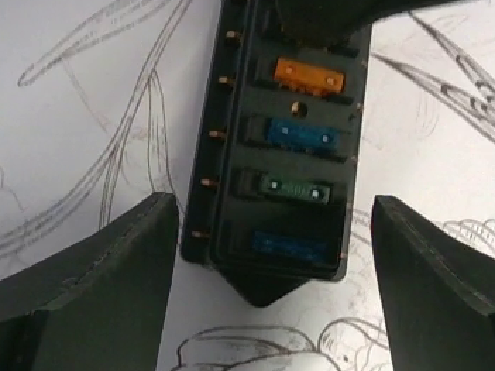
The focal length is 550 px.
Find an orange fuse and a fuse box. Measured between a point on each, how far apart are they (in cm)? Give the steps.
Orange fuse: at (312, 74), depth ~ 15.6 cm
Fuse box: at (278, 151), depth ~ 15.4 cm
Offset across the image ~ 2.4 cm
Depth offset = 15.6 - 15.4 = 0.2 cm
Total distance = sqrt(offset across the image**2 + depth offset**2) = sqrt(2.4**2 + 0.2**2) = 2.4 cm
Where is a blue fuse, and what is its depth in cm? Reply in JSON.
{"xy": [303, 133], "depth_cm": 15.2}
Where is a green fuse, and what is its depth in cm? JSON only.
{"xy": [292, 188], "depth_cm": 14.9}
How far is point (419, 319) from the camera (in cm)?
9.9
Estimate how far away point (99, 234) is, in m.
0.11
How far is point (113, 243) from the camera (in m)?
0.10
